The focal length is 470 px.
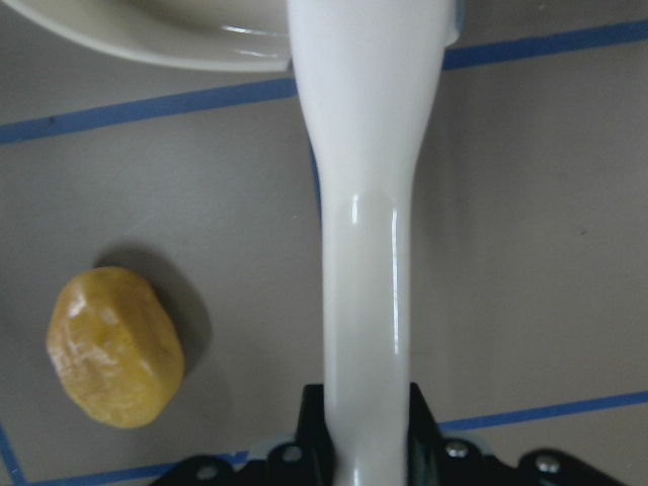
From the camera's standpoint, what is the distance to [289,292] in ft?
0.948

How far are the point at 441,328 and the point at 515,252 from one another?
67mm

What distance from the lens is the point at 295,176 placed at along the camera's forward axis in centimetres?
26.7

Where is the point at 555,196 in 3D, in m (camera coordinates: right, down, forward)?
(0.136, -0.026, 0.282)

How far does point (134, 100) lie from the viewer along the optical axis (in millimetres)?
248

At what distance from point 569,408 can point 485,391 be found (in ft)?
0.217

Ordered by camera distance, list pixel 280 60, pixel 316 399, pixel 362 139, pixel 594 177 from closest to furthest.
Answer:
pixel 362 139, pixel 316 399, pixel 280 60, pixel 594 177

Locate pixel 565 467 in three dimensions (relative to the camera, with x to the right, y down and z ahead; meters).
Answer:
(0.052, 0.050, 0.102)

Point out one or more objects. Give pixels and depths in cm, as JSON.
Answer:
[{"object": "brush handle", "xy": [363, 254], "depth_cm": 12.7}]

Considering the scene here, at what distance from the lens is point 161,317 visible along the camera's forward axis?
0.275 meters

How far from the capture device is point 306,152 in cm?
26.3

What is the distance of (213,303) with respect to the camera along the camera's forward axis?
28.8 cm

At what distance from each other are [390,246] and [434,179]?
15.6 cm

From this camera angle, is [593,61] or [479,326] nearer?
[593,61]

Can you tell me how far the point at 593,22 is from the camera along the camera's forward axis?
25.2 cm

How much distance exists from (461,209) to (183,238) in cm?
16.5

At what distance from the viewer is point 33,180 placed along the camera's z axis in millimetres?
258

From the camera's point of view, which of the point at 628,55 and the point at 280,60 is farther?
the point at 628,55
